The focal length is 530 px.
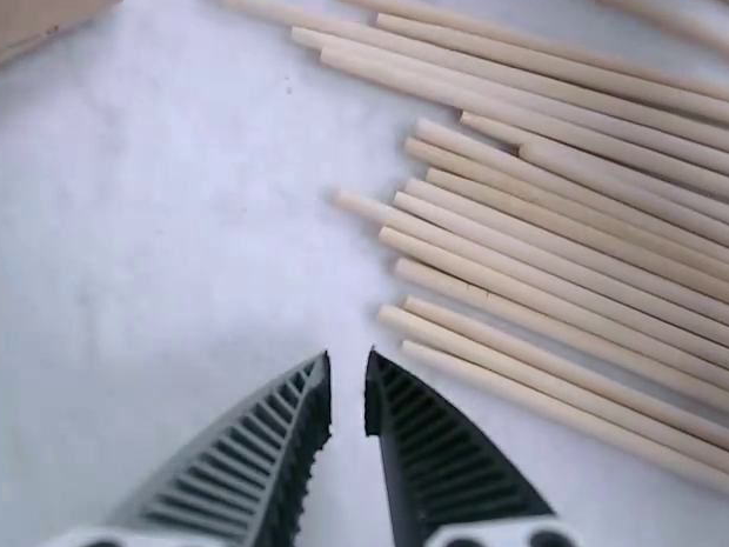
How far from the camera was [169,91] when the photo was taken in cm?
17.4

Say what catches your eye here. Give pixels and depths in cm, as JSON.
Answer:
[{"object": "chopsticks", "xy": [548, 264], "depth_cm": 17.1}]

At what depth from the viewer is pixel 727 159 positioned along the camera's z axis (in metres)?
0.175

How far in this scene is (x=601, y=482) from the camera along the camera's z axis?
16.1cm

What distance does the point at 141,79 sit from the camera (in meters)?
0.174

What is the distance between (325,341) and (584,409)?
0.081 metres

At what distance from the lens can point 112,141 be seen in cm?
17.1

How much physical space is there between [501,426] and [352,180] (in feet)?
0.296

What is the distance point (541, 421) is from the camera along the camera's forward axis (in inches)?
6.43

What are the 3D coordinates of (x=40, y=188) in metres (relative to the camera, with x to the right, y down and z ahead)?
(-0.102, -0.027, 0.167)

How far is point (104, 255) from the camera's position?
16.5 cm

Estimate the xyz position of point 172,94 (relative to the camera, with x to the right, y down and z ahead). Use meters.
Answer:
(-0.063, -0.058, 0.174)

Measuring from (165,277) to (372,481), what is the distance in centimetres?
8.9

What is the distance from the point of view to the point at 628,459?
0.533 ft

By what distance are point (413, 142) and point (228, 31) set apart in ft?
0.237
